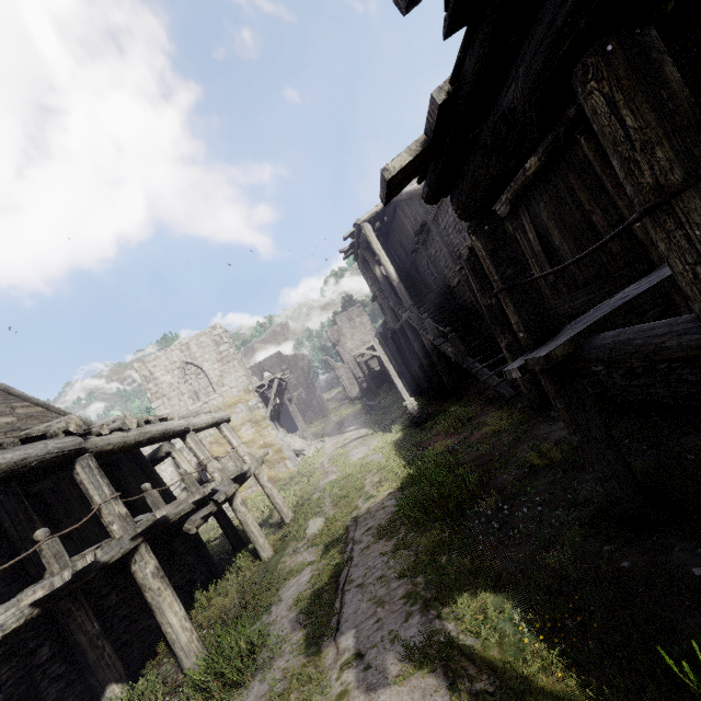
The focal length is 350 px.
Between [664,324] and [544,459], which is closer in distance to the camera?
[664,324]

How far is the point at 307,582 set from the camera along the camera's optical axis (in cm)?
712

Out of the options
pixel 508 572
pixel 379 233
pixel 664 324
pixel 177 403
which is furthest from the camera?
pixel 177 403

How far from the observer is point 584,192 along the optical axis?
5.34m

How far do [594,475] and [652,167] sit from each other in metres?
3.67

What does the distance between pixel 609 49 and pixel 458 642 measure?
513 cm

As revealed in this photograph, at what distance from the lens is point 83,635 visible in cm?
691

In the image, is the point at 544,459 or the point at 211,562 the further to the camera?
the point at 211,562

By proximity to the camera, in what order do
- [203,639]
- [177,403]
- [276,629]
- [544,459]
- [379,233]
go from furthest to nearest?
[177,403] > [379,233] > [203,639] > [544,459] > [276,629]

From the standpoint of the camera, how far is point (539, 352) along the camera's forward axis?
3764mm

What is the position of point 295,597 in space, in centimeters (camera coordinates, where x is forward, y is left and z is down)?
(651, 103, 459)

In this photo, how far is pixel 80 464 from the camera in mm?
6980

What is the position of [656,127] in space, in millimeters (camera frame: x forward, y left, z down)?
(2037, -1779, -1295)

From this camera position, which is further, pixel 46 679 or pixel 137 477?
pixel 137 477

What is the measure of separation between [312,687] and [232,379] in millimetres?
20791

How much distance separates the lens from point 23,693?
19.3 feet

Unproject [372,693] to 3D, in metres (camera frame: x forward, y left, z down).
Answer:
(3.64, -0.23, 3.56)

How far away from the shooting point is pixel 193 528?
862 cm

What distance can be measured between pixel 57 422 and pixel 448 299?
16214 millimetres

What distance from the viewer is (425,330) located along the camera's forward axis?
17078 millimetres

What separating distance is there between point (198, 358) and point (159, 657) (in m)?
17.7

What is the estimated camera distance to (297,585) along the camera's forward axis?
284 inches

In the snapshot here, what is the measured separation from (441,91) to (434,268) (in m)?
15.3
